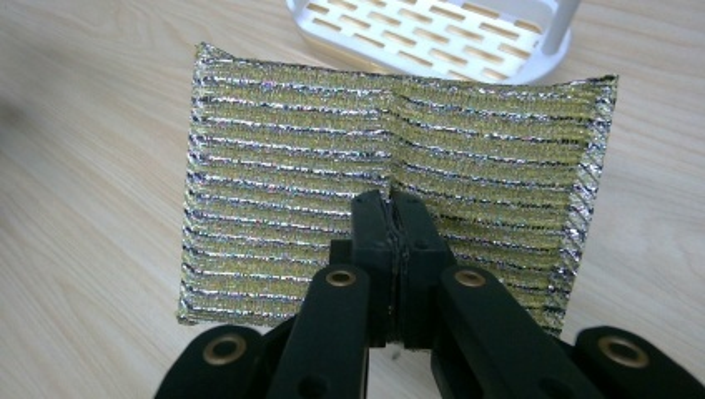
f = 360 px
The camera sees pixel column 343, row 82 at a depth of 4 inches.
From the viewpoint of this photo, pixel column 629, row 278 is 6 inches away.
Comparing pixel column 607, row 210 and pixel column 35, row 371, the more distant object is pixel column 35, row 371.
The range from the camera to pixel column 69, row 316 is 9 inches.
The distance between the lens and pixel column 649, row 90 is 7 inches.
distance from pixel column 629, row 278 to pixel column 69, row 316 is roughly 12 inches
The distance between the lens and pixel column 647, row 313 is 6 inches.
